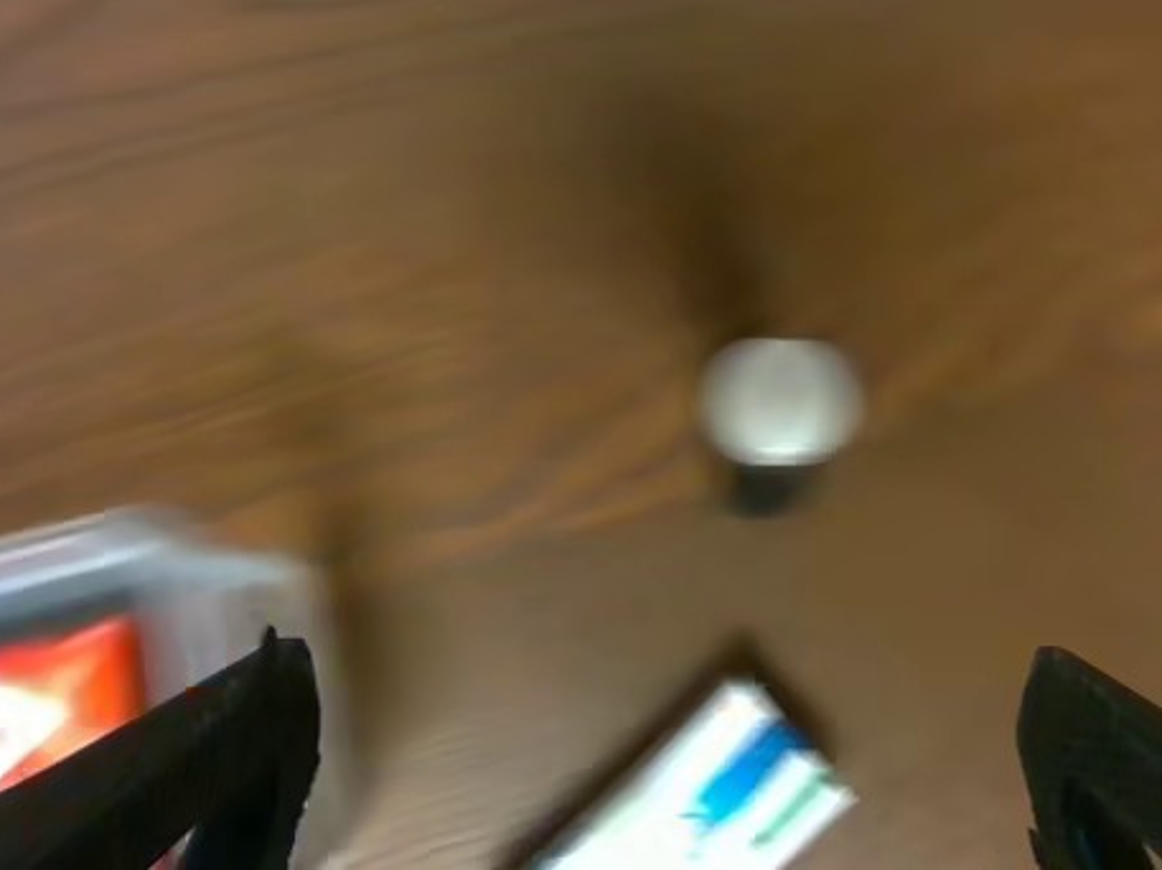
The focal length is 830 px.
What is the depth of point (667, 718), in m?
0.292
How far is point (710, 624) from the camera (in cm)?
29.8
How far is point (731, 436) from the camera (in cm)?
19.8
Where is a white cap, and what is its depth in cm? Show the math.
Location: (779, 382)
Endpoints: (781, 339), (781, 464)
Size in pixels = 464 - 339 = 125 px
Real size ~ 3.0 cm
Distance from the camera = focal length * real size / size in pixels = 830 * 3.0 / 125 = 19.9 cm
